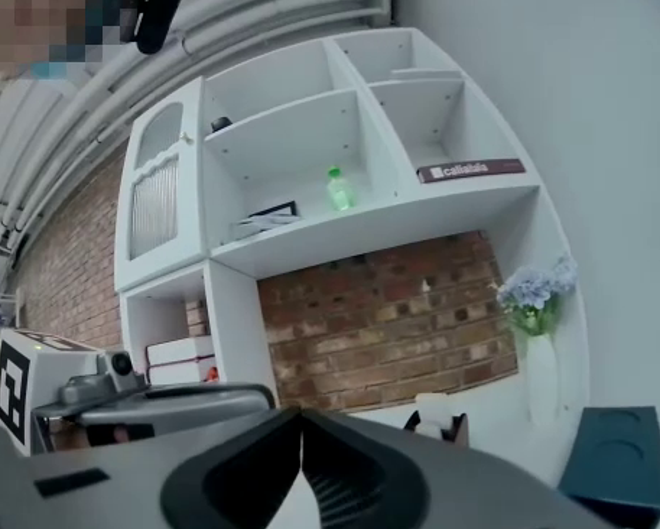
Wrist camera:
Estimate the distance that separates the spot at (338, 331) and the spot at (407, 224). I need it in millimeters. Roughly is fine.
Approx. 356 millimeters.
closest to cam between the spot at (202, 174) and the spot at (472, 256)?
The spot at (202, 174).
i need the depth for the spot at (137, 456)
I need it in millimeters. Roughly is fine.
Approx. 35 millimeters.
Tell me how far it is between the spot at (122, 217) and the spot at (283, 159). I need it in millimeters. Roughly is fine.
Approx. 486 millimeters.
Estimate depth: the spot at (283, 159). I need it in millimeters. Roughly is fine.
Approx. 630 millimeters.
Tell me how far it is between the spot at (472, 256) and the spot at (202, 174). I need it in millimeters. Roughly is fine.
Approx. 780 millimeters.
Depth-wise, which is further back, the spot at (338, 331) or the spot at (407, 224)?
The spot at (338, 331).
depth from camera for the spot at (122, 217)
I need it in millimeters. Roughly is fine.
Approx. 442 millimeters.
